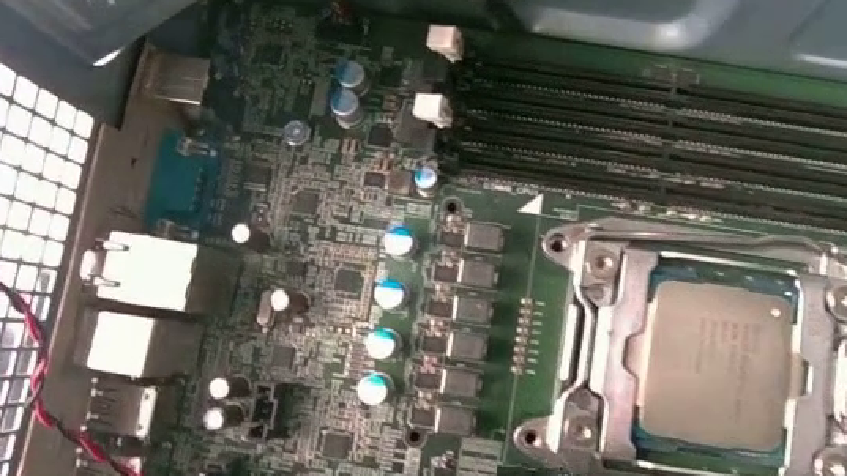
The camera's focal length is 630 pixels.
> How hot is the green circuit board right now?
I can't tell its temperature from a photo.
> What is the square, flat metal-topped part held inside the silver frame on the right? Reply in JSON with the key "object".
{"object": "cpu"}
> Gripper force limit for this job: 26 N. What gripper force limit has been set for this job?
26 N
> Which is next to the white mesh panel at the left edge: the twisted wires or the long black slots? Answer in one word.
Wires
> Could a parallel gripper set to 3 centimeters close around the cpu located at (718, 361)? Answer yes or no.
No.
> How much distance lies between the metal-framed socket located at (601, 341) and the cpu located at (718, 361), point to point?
Around 3.2 centimeters.
